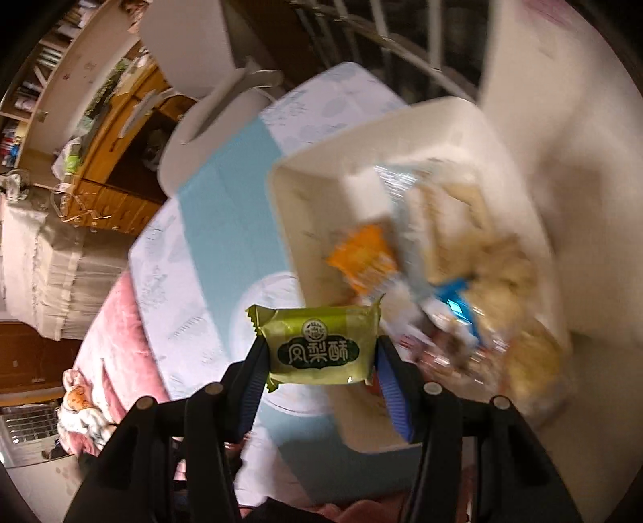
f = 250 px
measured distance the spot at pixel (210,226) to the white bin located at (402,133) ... 33.0cm.
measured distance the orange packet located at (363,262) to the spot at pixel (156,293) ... 44.6cm.
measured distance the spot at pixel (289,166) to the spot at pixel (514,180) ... 24.4cm.
